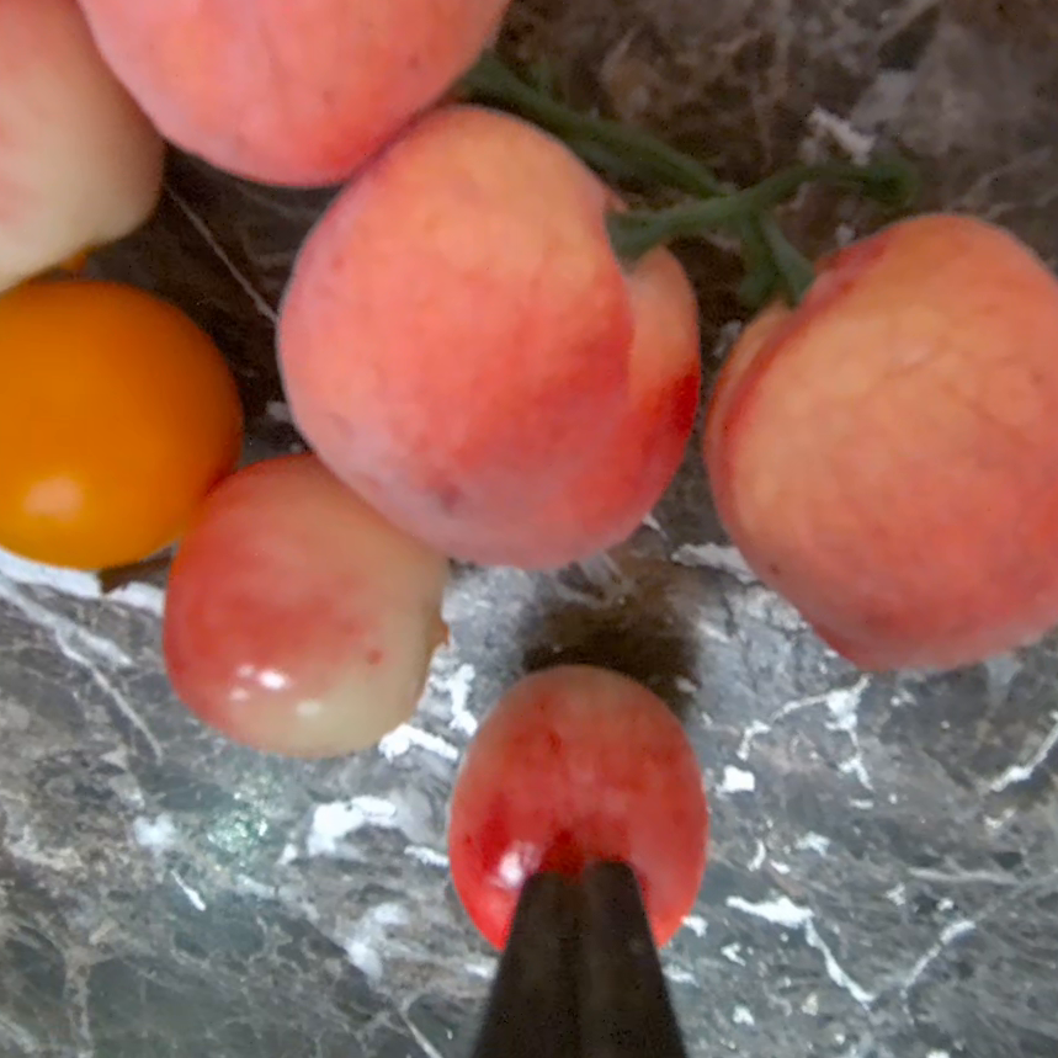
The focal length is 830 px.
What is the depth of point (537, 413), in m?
0.070
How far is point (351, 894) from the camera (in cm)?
15.0
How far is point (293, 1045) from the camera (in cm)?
16.7
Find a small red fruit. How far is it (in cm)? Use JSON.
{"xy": [578, 788], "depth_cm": 9.9}
